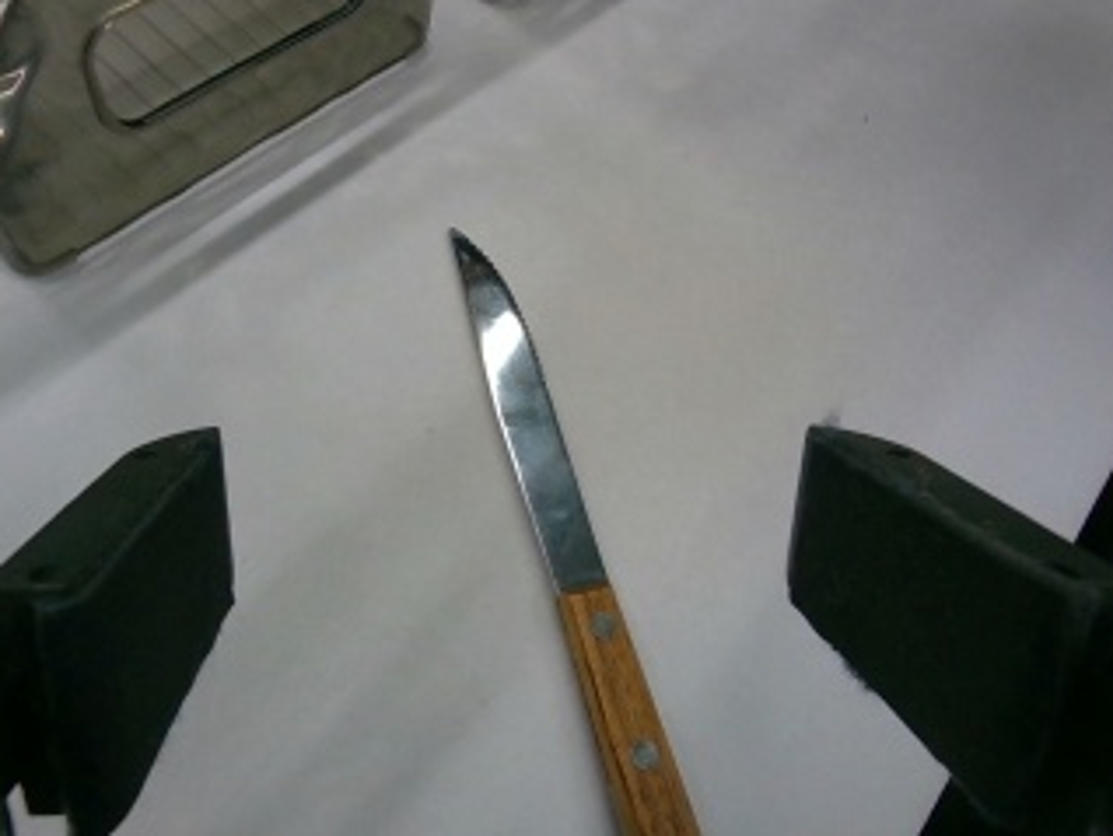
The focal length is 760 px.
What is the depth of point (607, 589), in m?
0.174
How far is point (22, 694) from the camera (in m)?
0.065
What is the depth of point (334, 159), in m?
0.228
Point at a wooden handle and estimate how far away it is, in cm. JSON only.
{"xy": [645, 781], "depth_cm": 15.5}
